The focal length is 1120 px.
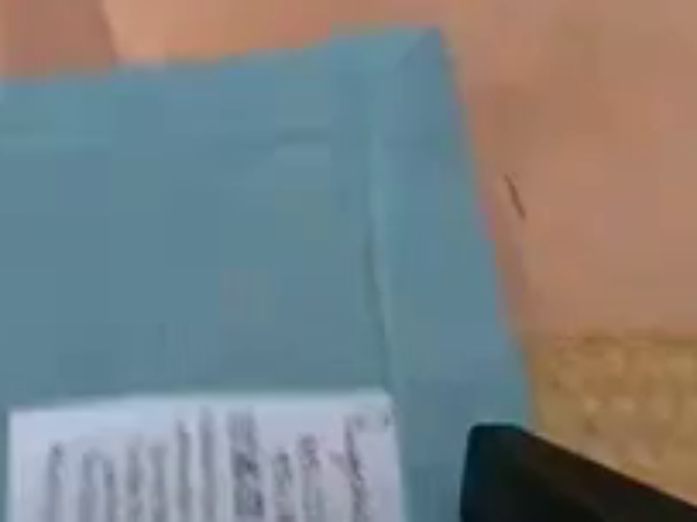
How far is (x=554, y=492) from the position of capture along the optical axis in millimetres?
93

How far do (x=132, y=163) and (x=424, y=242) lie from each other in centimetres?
3.6

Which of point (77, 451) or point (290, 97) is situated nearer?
point (77, 451)

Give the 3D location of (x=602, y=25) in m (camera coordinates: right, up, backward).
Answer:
(0.031, 0.030, -0.150)

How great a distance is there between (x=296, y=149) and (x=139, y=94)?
21mm

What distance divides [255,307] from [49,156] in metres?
0.033

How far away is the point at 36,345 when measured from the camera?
0.121 meters

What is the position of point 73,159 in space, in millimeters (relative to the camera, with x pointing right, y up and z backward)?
(-34, 13, -133)

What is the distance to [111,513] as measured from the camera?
112mm

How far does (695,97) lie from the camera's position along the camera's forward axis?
0.476 ft

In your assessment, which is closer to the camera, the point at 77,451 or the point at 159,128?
the point at 77,451

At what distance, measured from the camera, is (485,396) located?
0.122m

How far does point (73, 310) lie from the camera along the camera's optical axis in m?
0.123

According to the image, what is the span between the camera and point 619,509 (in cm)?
8.9

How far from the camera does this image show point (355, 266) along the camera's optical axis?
0.423 feet

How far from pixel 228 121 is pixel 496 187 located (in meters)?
0.033
